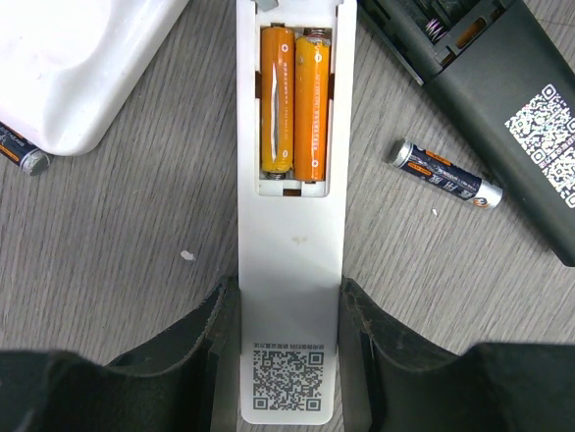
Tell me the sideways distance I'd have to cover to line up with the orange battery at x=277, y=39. Close to 0.003m to the left.
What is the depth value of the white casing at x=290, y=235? Around 0.126m.
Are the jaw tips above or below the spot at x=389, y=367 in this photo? In the photo, the jaw tips are above the spot at x=389, y=367.
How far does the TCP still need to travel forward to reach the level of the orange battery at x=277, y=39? Close to 0.034m.
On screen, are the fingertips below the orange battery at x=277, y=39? Yes.
